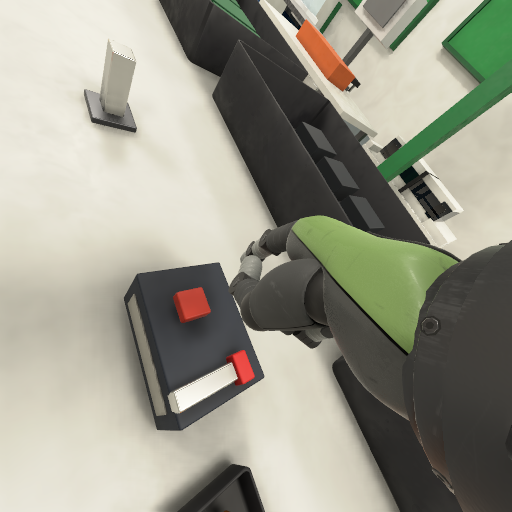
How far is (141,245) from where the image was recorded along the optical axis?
11.56 inches

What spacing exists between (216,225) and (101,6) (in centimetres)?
55.5

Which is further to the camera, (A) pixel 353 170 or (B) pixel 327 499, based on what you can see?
(A) pixel 353 170

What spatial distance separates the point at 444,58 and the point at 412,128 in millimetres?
1011

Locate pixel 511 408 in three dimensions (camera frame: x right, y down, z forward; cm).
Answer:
(3.4, 2.0, 3.2)

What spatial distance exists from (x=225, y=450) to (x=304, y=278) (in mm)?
243

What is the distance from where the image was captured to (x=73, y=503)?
0.17 meters

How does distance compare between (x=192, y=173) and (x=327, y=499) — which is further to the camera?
(x=192, y=173)

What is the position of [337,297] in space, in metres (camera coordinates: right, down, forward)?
(0.025, 0.013, 0.072)

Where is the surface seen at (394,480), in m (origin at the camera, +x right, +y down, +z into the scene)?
(0.184, 0.299, 0.319)

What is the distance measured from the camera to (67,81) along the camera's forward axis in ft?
1.16

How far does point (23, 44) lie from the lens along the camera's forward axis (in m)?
0.34

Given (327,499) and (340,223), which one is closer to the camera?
(340,223)

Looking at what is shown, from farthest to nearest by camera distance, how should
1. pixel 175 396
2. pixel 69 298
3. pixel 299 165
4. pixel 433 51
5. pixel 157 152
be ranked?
pixel 433 51, pixel 299 165, pixel 157 152, pixel 69 298, pixel 175 396

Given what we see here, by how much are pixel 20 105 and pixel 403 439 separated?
2.073ft

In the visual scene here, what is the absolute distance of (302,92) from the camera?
69.4cm

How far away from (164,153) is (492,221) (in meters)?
4.88

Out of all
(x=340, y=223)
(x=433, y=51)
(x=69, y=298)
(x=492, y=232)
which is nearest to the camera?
(x=340, y=223)

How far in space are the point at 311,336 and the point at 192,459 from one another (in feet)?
0.61

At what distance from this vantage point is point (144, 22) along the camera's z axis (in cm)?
57.9

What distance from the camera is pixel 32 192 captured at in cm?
25.2

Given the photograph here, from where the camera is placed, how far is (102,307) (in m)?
0.24

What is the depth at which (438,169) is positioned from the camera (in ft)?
13.05
